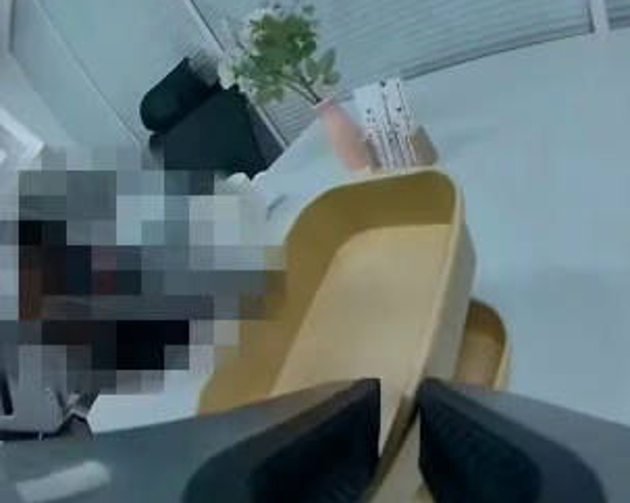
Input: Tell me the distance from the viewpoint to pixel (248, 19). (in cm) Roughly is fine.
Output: 41 centimeters
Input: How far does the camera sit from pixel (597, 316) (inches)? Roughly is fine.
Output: 6 inches
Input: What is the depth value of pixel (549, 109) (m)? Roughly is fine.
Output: 0.33 meters
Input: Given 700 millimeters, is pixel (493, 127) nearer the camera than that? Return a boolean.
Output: true
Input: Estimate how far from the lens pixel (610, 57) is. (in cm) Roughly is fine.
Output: 32 centimeters
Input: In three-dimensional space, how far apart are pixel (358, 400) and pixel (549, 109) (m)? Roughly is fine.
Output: 0.47 meters
